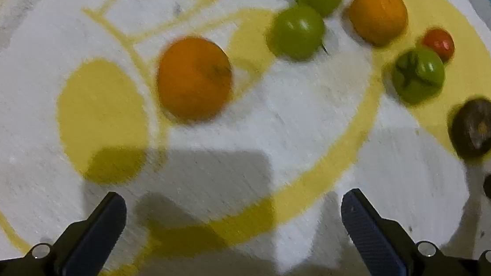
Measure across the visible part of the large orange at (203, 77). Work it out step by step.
True size ≈ 3.6 cm
Edges: (156, 83), (232, 74)
Size in pixels = √((232 - 156)² + (83 - 74)²) = 77 px
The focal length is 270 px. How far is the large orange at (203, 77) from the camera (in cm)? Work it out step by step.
Depth = focal length · true size / size in pixels = 270 · 3.6 / 77 = 12.6 cm
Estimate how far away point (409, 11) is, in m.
0.167
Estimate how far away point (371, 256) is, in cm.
7.6
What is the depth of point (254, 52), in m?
0.147
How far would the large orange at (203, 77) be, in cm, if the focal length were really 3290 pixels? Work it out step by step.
Depth = focal length · true size / size in pixels = 3290 · 3.6 / 77 = 153.8 cm
